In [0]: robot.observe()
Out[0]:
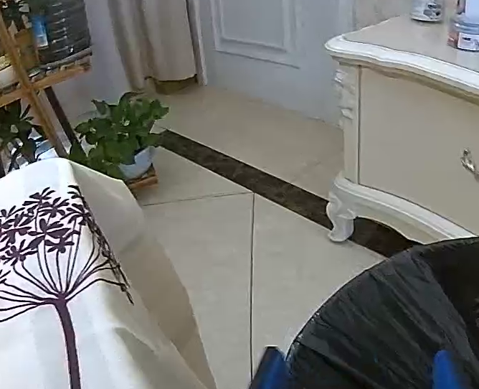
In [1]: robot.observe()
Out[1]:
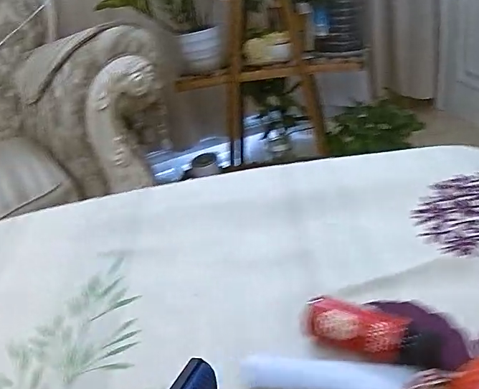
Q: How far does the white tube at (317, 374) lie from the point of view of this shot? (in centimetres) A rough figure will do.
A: Approx. 20cm
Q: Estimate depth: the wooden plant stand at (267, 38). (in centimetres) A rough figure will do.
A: Approx. 125cm
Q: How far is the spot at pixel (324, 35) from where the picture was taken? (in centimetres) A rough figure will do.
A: Approx. 125cm
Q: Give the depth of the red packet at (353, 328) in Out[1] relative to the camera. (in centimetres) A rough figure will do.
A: Approx. 21cm
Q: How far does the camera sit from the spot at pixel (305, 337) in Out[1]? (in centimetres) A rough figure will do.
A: Approx. 23cm
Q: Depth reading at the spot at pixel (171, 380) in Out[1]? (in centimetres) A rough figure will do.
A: Approx. 23cm
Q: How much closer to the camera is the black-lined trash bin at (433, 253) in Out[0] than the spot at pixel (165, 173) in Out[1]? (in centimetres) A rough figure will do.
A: 115cm
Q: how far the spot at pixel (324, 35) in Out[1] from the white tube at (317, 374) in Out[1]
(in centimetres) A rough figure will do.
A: Approx. 121cm
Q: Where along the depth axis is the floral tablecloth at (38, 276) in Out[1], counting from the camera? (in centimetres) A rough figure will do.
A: Approx. 34cm
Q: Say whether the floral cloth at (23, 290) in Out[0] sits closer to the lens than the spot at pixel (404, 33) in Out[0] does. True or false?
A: True
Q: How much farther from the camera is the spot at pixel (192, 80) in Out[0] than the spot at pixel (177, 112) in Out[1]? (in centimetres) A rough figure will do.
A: 39cm
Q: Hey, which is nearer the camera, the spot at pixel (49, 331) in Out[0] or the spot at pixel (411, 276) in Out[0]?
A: The spot at pixel (49, 331) in Out[0]
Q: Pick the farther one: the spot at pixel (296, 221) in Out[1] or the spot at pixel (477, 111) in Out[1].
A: The spot at pixel (477, 111) in Out[1]
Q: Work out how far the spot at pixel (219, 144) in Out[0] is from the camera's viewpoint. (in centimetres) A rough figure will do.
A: Approx. 166cm
